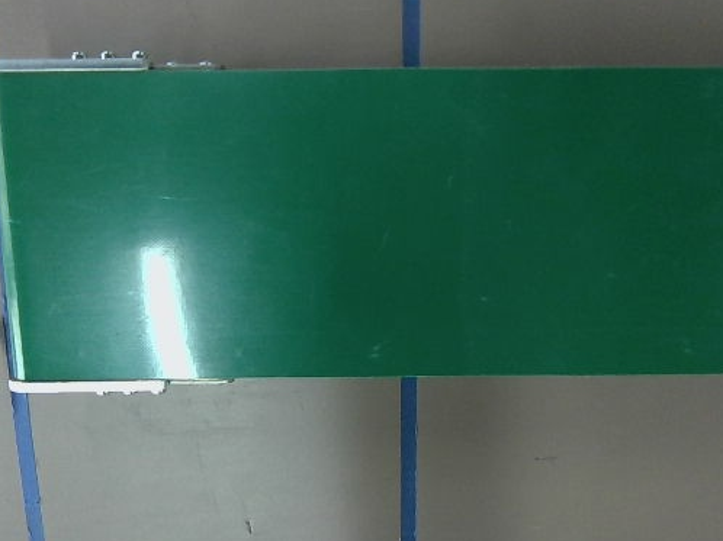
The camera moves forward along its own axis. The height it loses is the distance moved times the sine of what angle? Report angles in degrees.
83

